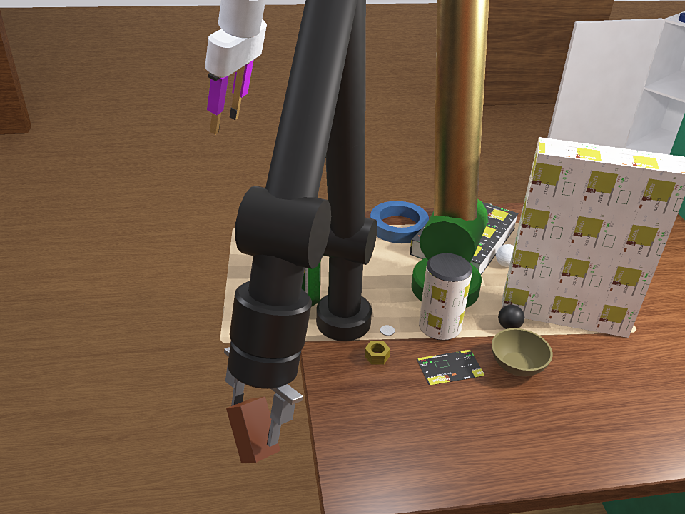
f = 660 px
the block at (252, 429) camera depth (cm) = 67.7
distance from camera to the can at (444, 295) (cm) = 94.5
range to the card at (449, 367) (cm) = 95.6
